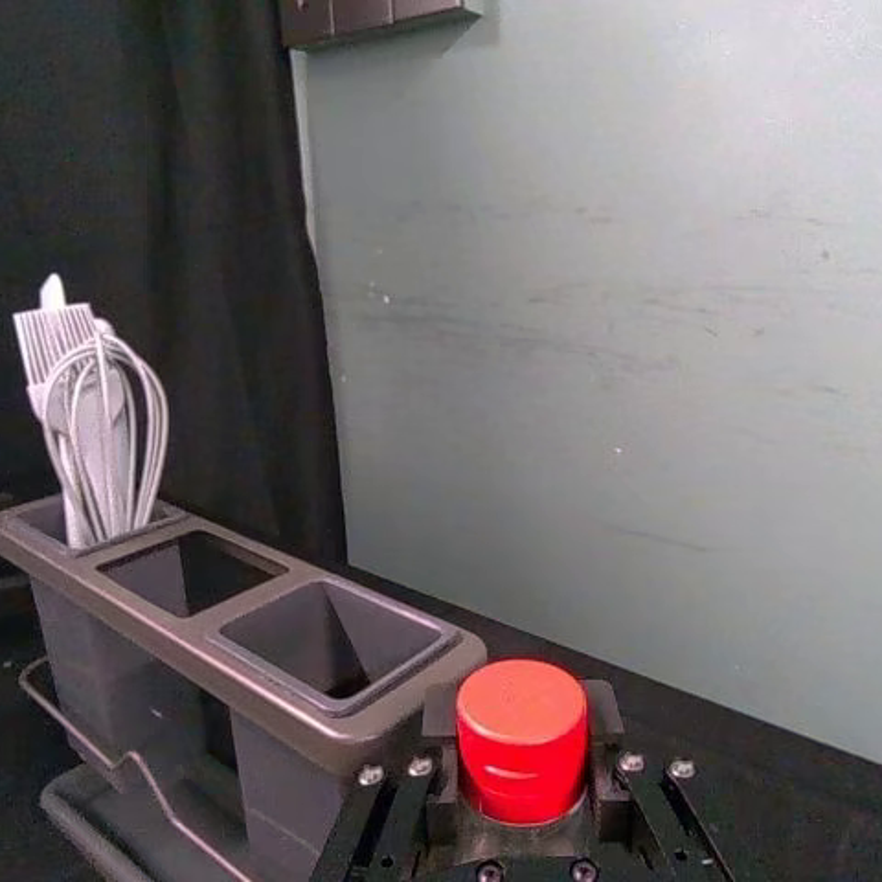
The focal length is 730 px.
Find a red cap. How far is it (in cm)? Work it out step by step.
Pixel: (520, 728)
Edges: (523, 658), (523, 825)
Span in the image = 825 - 658 = 167 px
True span ≈ 3.1 cm
Distance = focal length × true span / span in the image = 730 × 3.1 / 167 = 13.6 cm
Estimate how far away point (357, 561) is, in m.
1.070
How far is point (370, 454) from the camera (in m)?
0.995
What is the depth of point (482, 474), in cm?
88.5
